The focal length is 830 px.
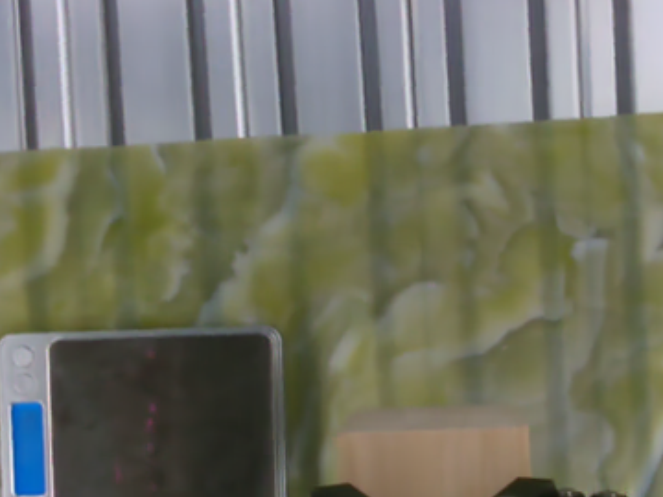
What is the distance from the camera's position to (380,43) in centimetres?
39.8

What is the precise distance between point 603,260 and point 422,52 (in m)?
0.131

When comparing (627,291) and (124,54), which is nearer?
(627,291)

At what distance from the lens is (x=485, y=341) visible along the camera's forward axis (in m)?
0.387

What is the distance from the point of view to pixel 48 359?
391 mm

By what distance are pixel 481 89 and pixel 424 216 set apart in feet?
0.218

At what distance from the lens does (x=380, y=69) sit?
39.8 centimetres

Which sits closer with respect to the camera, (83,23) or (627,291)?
(627,291)

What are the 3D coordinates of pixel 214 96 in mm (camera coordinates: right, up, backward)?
(-54, 71, -405)

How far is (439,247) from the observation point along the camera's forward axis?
39.1 cm

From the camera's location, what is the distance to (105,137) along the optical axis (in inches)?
16.10

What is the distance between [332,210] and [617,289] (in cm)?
14.1

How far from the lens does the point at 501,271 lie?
0.387 meters

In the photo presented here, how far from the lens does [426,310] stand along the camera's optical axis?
1.281 ft

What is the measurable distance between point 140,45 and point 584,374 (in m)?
0.260

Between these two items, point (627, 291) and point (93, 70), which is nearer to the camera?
point (627, 291)

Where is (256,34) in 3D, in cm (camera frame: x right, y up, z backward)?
(-3.4, 10.0, -40.4)

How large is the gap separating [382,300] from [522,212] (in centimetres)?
7.9

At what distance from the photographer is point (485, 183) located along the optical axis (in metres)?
0.389

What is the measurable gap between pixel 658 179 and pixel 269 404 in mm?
210

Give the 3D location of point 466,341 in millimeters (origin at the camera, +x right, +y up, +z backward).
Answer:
(64, -44, -388)
